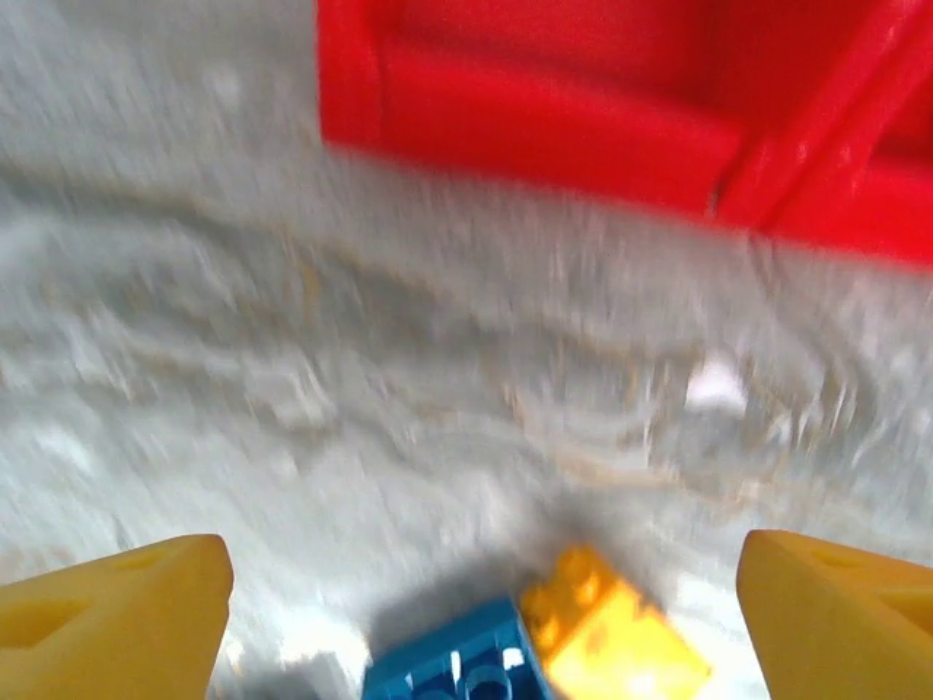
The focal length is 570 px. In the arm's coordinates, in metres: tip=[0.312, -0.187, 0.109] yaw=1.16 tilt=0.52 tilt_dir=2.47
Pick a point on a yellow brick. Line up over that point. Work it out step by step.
Yellow brick: pixel (604, 645)
Going straight down, the gripper lands at: (440, 479)
Offset right in the image ≈ 0.041 m
Offset up in the image ≈ -0.040 m
Image right, in the arm's axes = (cos(yaw), sin(yaw)) = (cos(1.16), sin(1.16)) = (0.399, 0.917)
Image up, in the arm's axes = (-sin(yaw), cos(yaw)) = (-0.917, 0.399)
Move = offset right · image right + offset up · image up = 0.041 · (0.399, 0.917) + (-0.040) · (-0.917, 0.399) = (0.053, 0.022) m
New position = tip + move = (0.312, -0.187) + (0.053, 0.022) = (0.365, -0.165) m
Distance to move = √(0.053² + 0.022²) = 0.057 m
Lined up to begin with (within 0.02 m)? 0.057 ≥ 0.02, so no
